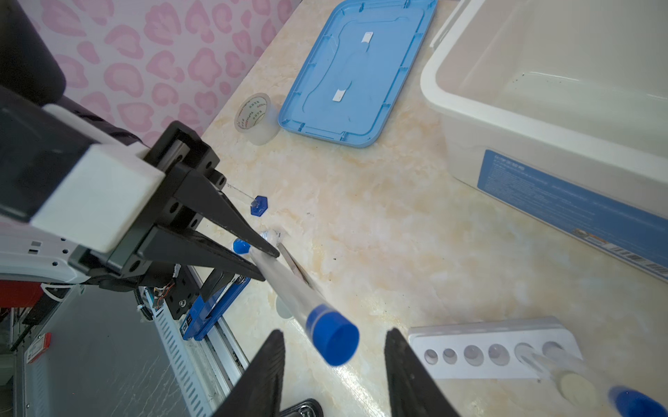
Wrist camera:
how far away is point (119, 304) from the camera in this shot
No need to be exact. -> The depth is 546 mm.
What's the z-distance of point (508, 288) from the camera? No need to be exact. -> Its depth is about 276 mm.
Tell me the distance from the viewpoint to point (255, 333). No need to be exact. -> Somewhere near 389 mm.
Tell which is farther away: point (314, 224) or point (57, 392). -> Point (57, 392) is further away.
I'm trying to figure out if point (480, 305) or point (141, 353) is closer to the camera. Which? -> Point (480, 305) sits closer.
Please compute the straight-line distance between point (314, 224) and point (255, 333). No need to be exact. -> ~196 mm
